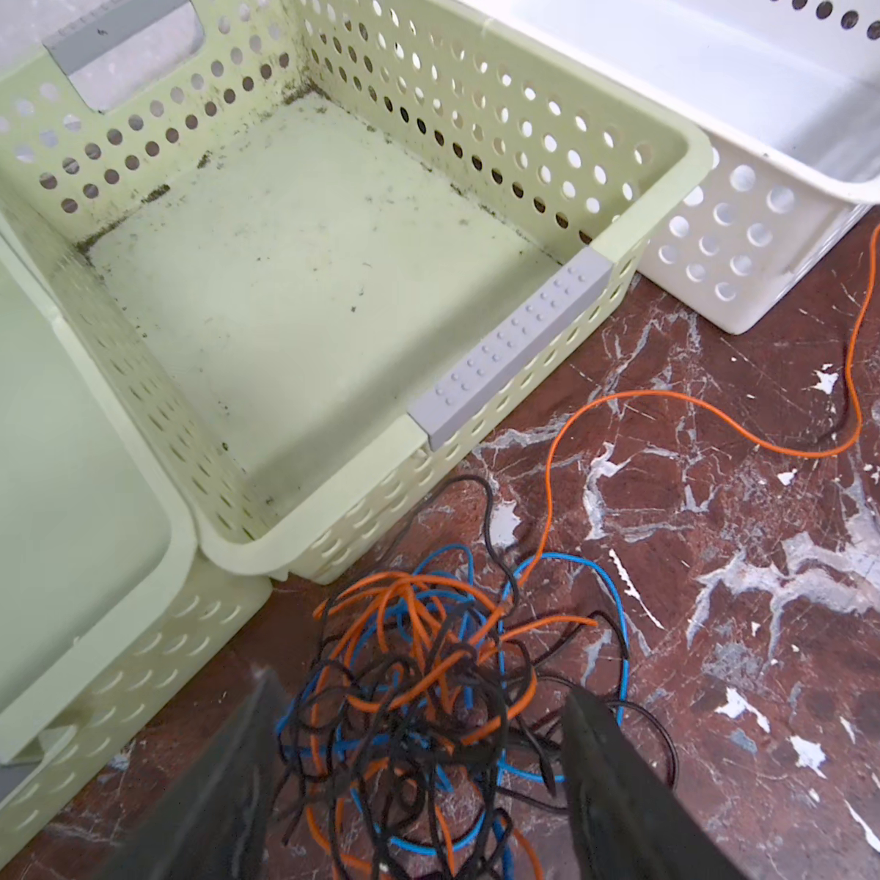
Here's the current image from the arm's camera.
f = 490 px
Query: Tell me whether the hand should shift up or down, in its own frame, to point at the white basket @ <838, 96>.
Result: up
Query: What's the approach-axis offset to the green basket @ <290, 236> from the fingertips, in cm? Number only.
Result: 24.5
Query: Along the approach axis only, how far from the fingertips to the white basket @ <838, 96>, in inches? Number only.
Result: 10.7
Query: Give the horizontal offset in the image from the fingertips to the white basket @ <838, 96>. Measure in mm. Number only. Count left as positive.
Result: -241
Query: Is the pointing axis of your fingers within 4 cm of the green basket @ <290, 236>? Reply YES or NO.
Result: NO.
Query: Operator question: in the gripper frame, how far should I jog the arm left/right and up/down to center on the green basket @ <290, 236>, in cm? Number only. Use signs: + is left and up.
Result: [7.5, 5.6]
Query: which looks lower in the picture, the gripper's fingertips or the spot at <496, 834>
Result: The spot at <496, 834>.
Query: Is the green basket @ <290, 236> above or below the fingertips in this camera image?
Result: Above.
